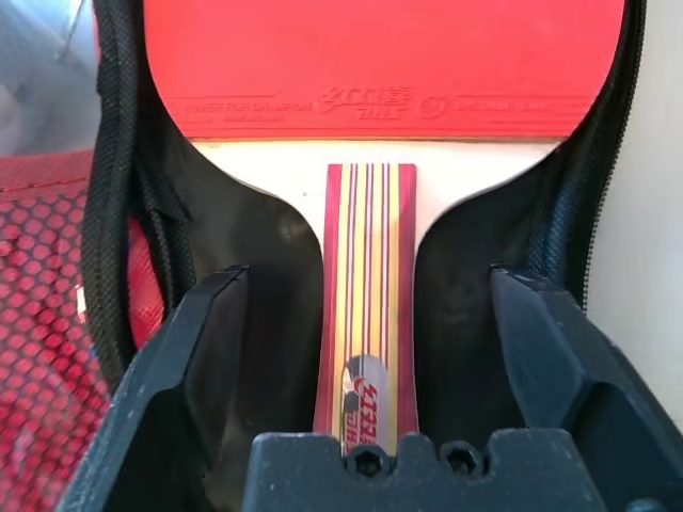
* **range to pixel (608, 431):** 7.6 cm
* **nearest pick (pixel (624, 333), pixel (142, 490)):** pixel (142, 490)
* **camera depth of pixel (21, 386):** 14.0 cm
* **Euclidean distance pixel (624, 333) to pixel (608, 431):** 5.9 cm
